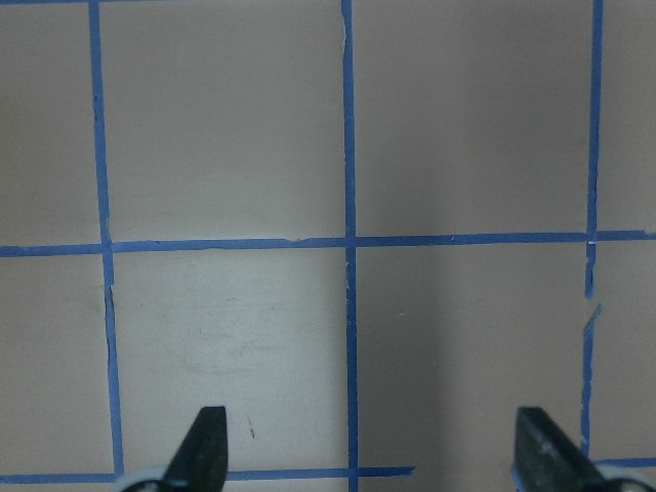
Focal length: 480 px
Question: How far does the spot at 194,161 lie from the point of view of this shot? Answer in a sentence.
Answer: That's 46.1 cm.

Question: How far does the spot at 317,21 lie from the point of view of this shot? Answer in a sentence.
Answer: That's 45.2 cm.

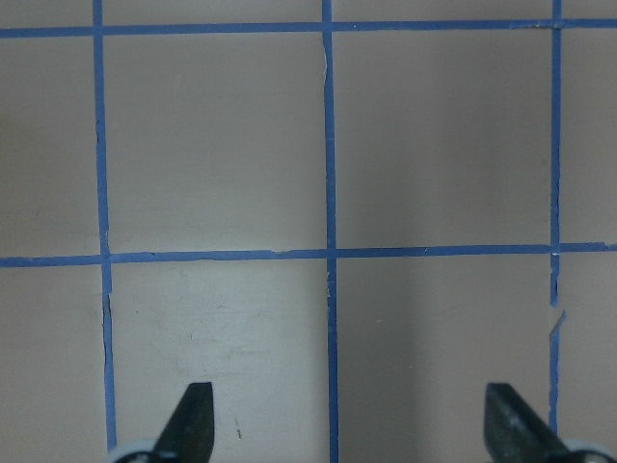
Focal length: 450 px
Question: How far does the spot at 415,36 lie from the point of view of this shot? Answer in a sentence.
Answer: That's 46.9 cm.

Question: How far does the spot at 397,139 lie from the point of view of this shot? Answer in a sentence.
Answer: That's 47.3 cm.

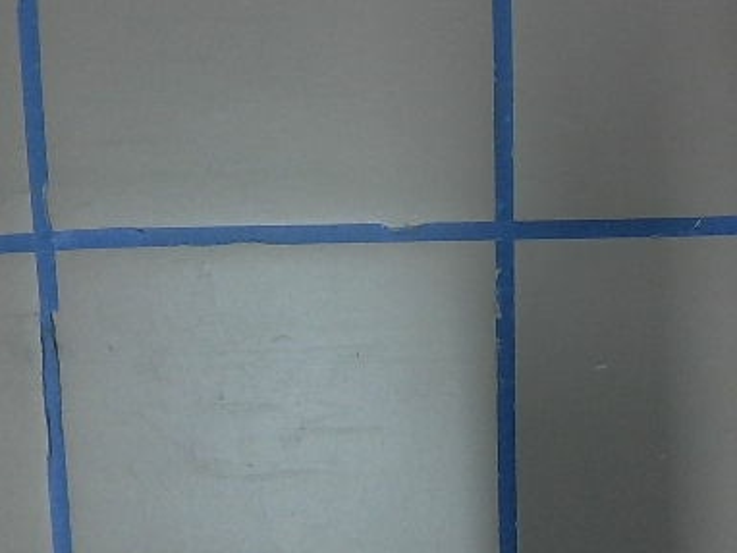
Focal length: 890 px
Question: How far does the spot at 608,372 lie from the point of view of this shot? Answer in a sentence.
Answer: That's 46.7 cm.

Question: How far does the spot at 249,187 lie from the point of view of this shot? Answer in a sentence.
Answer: That's 47.3 cm.

